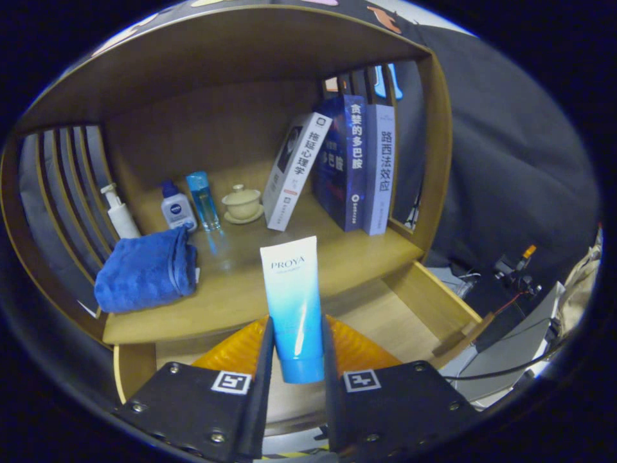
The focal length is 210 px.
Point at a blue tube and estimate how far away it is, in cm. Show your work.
Location: (290, 258)
Opposite edges: (269, 315), (320, 308)
Span in the image = √((320 - 269)² + (315 - 308)²) = 51 px
True span ≈ 3.6 cm
Distance from the camera = focal length × true span / span in the image = 210 × 3.6 / 51 = 14.8 cm
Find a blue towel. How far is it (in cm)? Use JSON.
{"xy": [144, 278], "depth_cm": 22.0}
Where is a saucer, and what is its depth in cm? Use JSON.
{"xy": [231, 219], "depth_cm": 41.9}
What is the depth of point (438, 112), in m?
0.185
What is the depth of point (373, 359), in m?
0.080
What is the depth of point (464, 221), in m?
0.872
